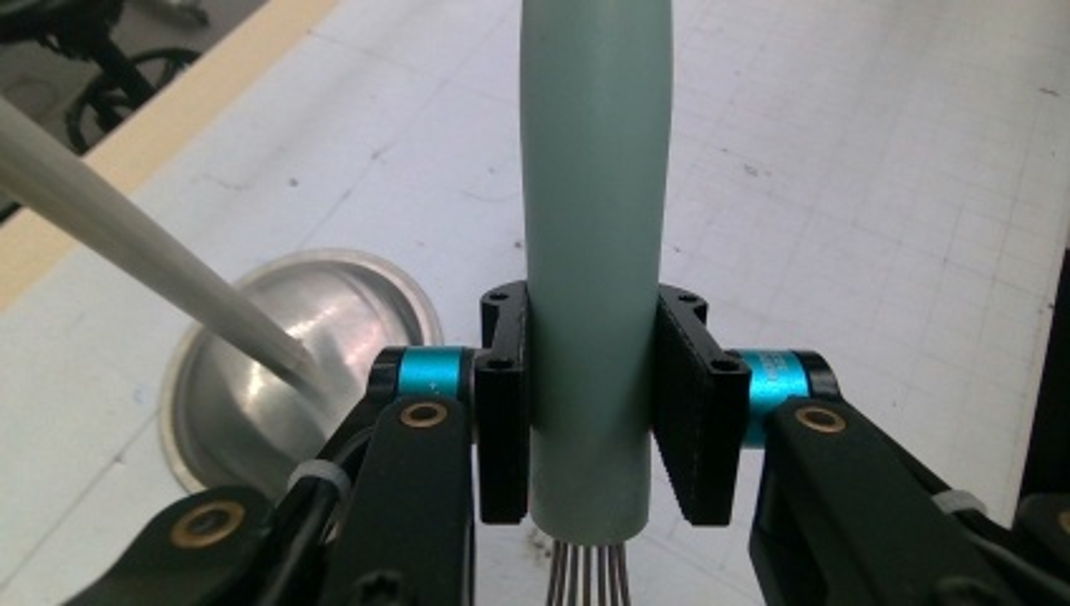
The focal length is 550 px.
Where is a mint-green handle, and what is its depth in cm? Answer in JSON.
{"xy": [596, 44], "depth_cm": 7.8}
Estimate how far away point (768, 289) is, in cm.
28.9
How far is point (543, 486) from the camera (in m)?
0.10
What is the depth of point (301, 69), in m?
0.40
